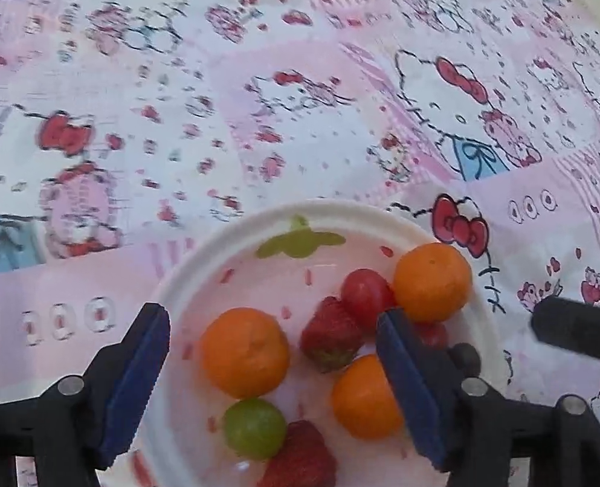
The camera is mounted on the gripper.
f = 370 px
[request] I'd like the distance from the camera to the white plate seen at <179, 287>.
[reply] 17.3 centimeters.
[request] Between the red grape seen at <365, 290> and the green grape seen at <254, 426>, what's closest to the camera?
[reply] It's the green grape.
[request] need distance the red grape seen at <365, 290> to point <109, 290>
[reply] approx 13.2 centimeters
